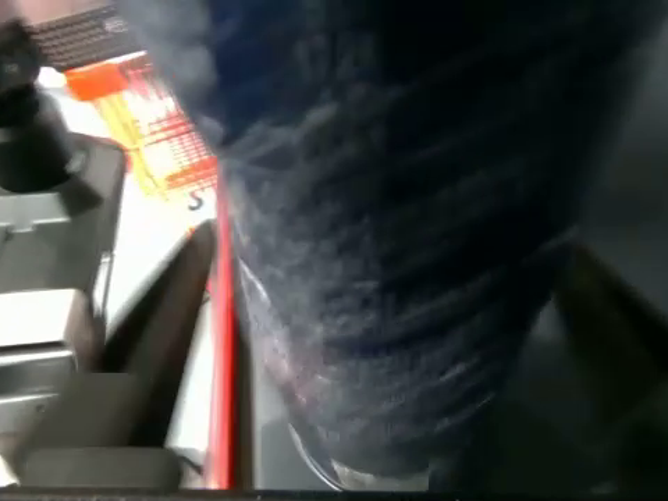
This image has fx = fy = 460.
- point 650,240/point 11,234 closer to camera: point 650,240
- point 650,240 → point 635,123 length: 8.9 cm
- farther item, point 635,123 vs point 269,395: point 635,123
